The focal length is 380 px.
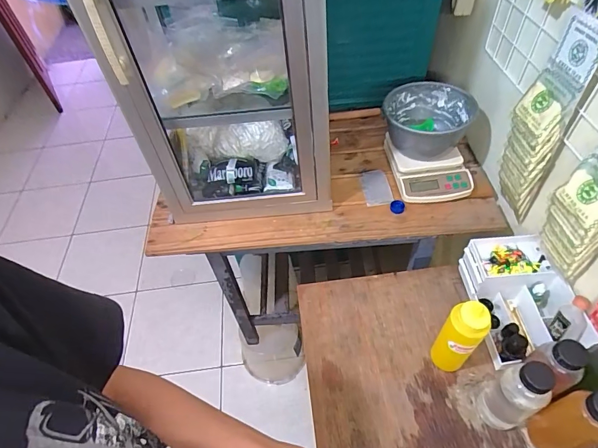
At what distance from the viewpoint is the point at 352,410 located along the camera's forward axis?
677mm

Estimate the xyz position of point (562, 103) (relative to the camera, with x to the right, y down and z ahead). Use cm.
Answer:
(42.1, -19.3, 60.8)

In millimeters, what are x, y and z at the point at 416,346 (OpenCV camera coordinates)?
(229, 238, 741)

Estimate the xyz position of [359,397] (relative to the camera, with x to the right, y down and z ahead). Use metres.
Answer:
(0.109, 0.316, 0.691)

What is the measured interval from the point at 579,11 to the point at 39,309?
75.9cm

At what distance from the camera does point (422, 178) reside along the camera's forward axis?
856 mm

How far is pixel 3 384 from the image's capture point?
226 mm

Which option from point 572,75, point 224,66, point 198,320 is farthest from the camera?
point 198,320

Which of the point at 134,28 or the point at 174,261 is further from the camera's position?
the point at 174,261

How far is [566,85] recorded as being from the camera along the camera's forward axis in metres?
0.601

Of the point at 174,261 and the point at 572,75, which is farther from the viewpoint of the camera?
the point at 174,261

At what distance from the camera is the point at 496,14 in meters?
0.778

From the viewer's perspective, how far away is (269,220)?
2.824 feet

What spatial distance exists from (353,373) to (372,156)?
532 millimetres

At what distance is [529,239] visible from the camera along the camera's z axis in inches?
30.00

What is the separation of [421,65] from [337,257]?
876mm

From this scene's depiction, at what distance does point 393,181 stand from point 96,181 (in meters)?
1.943

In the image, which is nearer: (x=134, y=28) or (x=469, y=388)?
(x=469, y=388)

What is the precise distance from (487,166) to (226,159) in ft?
2.072

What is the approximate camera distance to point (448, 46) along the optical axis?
3.264ft

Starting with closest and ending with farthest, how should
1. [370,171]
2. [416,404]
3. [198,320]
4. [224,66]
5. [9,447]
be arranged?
[9,447] → [416,404] → [224,66] → [370,171] → [198,320]

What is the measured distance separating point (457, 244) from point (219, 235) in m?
0.720

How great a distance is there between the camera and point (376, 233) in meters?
0.818
